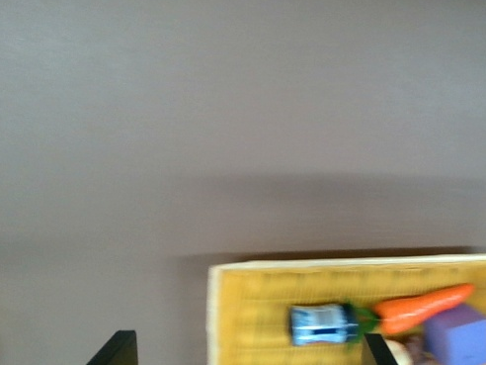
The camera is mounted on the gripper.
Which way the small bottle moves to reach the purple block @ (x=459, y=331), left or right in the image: right.
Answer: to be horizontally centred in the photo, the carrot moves left.
